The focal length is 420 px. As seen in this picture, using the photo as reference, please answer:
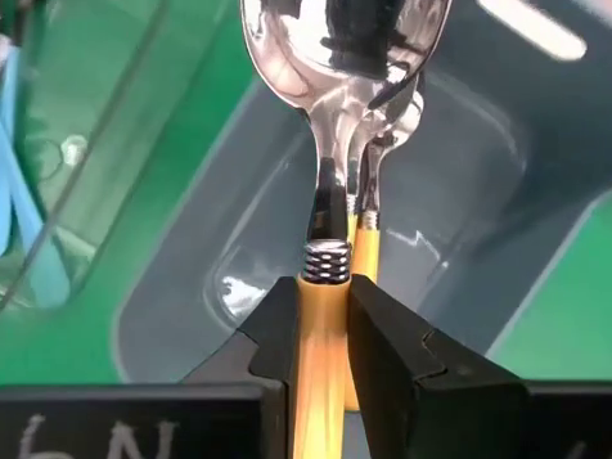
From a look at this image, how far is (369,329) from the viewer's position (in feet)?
0.269

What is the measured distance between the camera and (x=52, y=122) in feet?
0.712

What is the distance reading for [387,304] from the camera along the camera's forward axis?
89 mm

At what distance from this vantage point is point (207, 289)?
0.224 m

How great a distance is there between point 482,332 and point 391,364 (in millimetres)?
137

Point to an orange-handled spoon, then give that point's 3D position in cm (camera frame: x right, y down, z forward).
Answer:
[325,153], at (0.4, -1.7, 9.5)

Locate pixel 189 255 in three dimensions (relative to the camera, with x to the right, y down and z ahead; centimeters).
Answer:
(-5.6, 1.2, 20.1)

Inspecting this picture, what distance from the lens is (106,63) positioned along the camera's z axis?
0.216 m

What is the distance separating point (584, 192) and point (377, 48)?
0.141 meters

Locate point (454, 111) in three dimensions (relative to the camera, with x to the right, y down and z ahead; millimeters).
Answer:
(77, -61, 219)

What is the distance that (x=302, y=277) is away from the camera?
9.9 cm

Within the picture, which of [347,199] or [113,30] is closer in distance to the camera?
[347,199]

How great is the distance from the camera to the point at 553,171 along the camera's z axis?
0.648 ft

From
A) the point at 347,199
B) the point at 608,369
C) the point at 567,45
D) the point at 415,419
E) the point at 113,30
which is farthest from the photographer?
the point at 608,369

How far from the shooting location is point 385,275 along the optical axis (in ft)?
0.738

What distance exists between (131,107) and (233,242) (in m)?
0.090

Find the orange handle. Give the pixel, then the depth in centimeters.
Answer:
[323,292], 9.6 centimeters

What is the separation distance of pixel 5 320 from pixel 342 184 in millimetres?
226

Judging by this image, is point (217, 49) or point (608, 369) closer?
point (217, 49)
